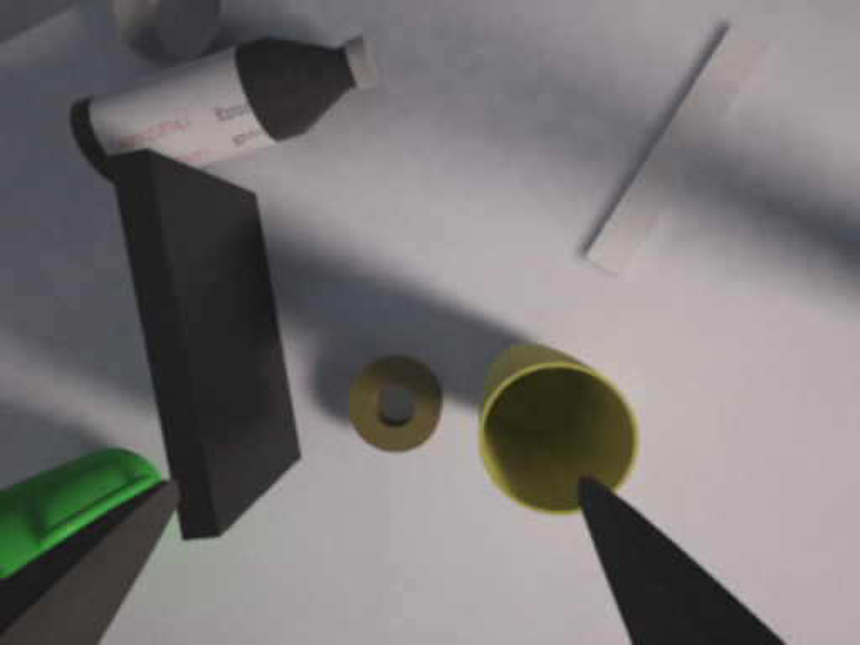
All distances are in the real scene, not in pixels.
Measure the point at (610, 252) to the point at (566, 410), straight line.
About 12cm
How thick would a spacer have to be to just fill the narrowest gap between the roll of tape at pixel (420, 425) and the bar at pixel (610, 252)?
About 14cm
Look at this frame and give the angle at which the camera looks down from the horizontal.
About 82°
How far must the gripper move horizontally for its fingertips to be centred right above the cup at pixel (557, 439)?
About 7cm
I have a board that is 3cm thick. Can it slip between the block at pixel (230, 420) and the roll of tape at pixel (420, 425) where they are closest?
Yes
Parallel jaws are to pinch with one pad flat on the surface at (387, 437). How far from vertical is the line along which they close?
About 0°
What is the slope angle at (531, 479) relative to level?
About 88°
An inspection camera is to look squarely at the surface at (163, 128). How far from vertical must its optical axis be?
About 28°
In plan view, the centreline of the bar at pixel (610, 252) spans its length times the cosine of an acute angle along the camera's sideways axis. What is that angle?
About 59°
